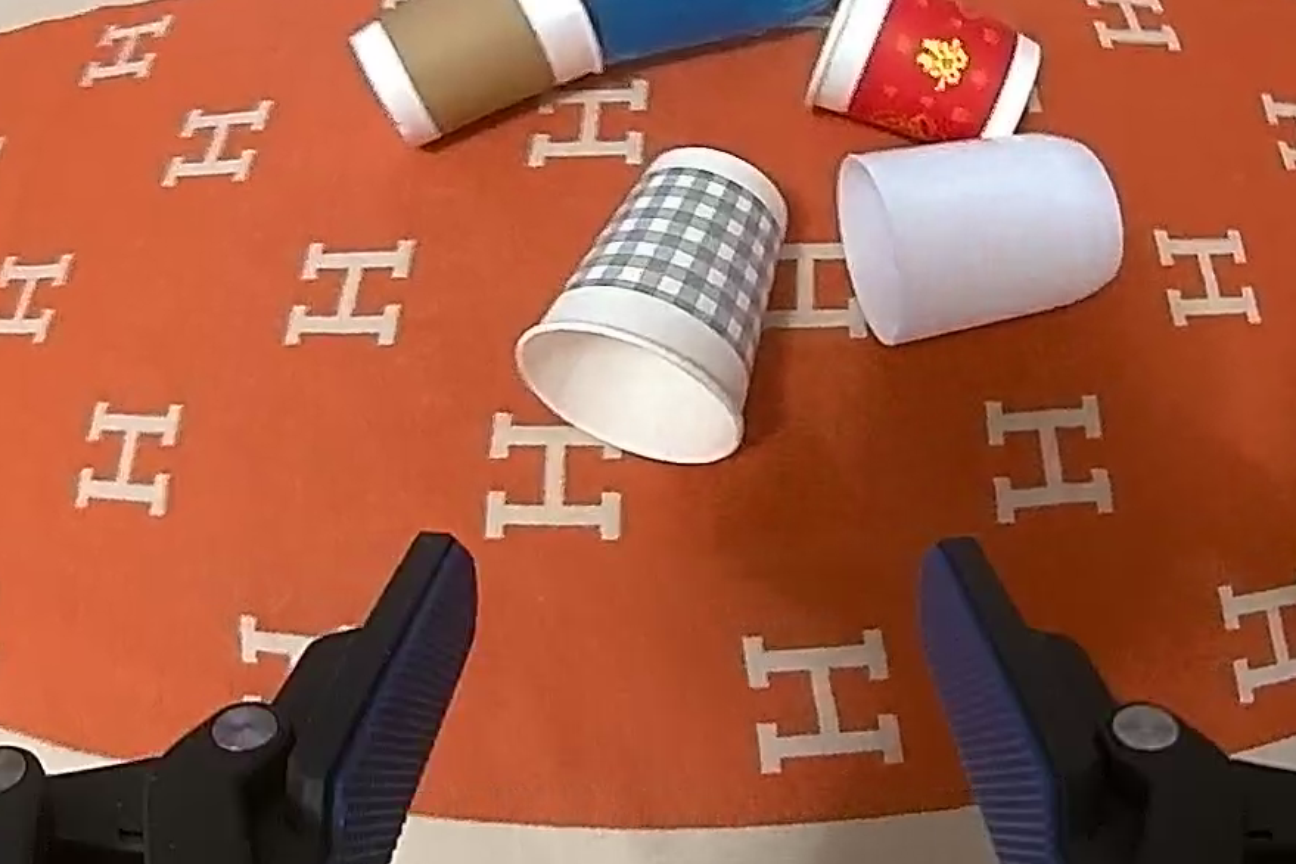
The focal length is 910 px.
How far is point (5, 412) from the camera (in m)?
0.322
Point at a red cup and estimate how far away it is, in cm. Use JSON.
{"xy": [916, 67], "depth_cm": 33.3}
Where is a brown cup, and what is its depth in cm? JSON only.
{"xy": [499, 33], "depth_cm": 34.1}
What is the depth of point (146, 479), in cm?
31.1
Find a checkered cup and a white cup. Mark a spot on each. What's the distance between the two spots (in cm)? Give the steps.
Checkered cup: at (646, 345), depth ≈ 26.2 cm
White cup: at (998, 226), depth ≈ 30.1 cm
Gap in the image plane ≈ 12.4 cm
Depth gap = 30.1 - 26.2 = 3.9 cm
Straight-line distance = sqrt(gap in the image plane^2 + depth gap^2) = sqrt(12.4^2 + 3.9^2) = 13.0 cm
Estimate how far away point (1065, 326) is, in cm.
34.2
